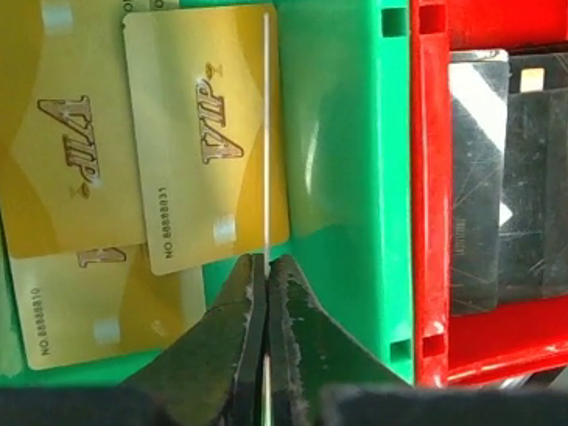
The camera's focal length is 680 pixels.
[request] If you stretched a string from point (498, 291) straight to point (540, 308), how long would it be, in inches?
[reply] About 0.7 in.
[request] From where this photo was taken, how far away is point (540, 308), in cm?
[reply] About 26.8 cm.
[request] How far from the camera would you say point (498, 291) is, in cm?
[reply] About 26.6 cm.
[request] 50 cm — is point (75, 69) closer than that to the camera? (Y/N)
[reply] Y.
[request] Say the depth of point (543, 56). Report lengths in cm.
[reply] About 24.1 cm.
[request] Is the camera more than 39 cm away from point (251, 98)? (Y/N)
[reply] N.
